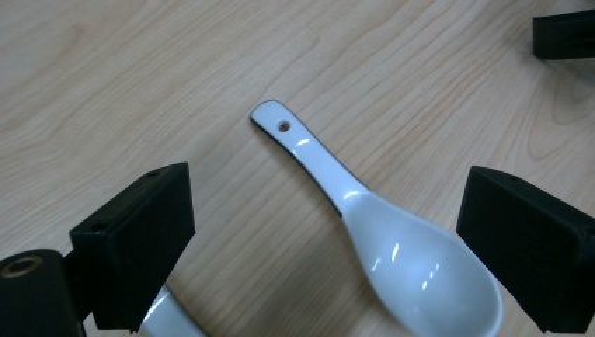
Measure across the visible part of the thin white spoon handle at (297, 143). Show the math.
Real span ≈ 6.3 cm
Edge pixels: (260, 106), (350, 197)
Span in the image = √((350 − 260)² + (197 − 106)²) = 128 px
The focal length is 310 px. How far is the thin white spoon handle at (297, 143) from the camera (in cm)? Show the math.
Depth = focal length × real span ÷ span in the image = 310 × 6.3 ÷ 128 = 15.3 cm
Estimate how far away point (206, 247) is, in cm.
13.4
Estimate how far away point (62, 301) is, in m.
0.051
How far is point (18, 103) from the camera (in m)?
0.149
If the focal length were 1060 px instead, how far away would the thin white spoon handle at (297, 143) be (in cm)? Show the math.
Depth = focal length × real span ÷ span in the image = 1060 × 6.3 ÷ 128 = 52.2 cm
